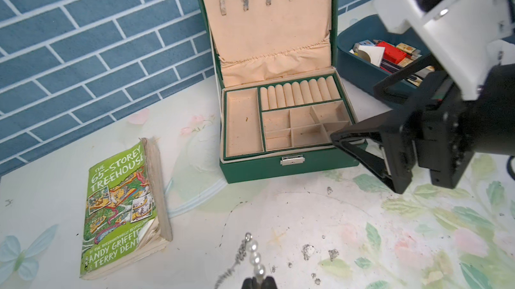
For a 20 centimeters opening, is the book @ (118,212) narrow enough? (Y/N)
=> Y
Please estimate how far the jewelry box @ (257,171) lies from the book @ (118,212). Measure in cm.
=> 23.5 centimeters
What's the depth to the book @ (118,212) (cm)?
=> 35.1 centimeters
